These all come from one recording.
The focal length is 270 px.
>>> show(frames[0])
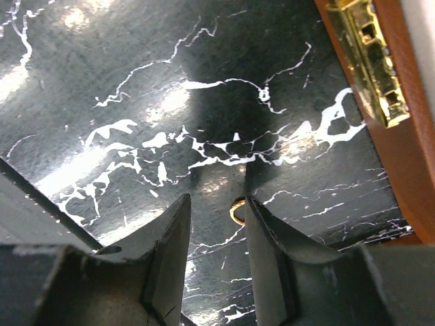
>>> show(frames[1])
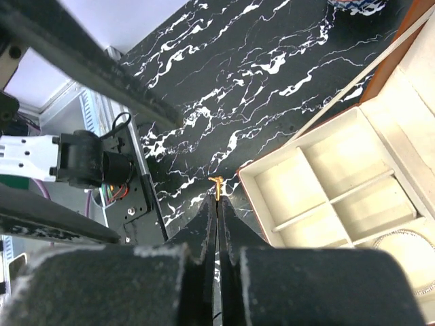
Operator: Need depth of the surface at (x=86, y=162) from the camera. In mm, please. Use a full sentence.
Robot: The camera is separated from the surface at (x=86, y=162) by 399 mm.
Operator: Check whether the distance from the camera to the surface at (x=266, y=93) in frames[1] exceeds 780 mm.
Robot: no
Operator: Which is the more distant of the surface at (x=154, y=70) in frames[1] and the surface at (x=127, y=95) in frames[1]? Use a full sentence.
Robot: Of the pair the surface at (x=154, y=70) in frames[1] and the surface at (x=127, y=95) in frames[1], the one farther out is the surface at (x=154, y=70) in frames[1].
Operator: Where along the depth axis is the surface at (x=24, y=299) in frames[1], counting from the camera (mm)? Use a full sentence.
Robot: The image puts the surface at (x=24, y=299) in frames[1] at a depth of 30 mm.
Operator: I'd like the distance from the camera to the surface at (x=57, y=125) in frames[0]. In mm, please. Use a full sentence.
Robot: The surface at (x=57, y=125) in frames[0] sits 141 mm from the camera.
